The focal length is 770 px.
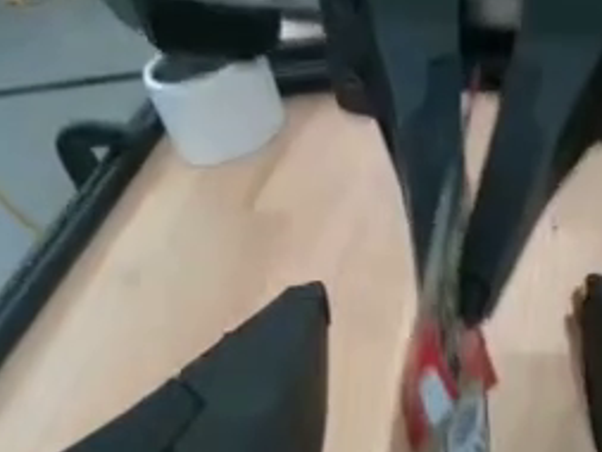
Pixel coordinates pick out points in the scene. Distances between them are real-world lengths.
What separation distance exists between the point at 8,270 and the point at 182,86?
1.850m

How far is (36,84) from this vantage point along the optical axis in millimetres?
3298

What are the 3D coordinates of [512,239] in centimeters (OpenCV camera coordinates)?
(3.6, 0.2, 12.9)

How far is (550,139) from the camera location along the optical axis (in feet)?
0.433

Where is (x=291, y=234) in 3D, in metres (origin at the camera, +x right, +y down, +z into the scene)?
(-0.005, 0.005, 0.517)

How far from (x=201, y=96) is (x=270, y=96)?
0.061 meters

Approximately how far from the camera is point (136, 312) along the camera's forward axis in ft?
1.652

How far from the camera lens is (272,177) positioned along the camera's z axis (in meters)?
0.574

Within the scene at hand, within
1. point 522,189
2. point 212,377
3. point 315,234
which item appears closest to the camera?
point 212,377

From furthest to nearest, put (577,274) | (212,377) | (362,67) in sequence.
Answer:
(577,274)
(362,67)
(212,377)

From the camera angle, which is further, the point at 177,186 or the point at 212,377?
the point at 177,186

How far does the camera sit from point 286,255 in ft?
1.643

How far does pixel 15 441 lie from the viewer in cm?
45.0

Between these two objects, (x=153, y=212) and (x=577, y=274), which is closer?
(x=577, y=274)

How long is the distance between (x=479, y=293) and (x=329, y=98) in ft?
1.719

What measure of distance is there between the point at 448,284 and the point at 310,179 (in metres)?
0.431

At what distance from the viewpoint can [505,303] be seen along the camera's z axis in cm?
41.3

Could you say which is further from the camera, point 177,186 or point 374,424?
point 177,186

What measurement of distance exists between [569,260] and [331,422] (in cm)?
15.7

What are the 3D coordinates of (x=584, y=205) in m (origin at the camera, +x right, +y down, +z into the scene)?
(0.171, -0.012, 0.450)

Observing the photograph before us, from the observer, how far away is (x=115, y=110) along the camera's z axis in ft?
9.468

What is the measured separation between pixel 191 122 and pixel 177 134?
0.022 metres

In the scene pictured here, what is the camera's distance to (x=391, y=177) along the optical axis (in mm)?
530
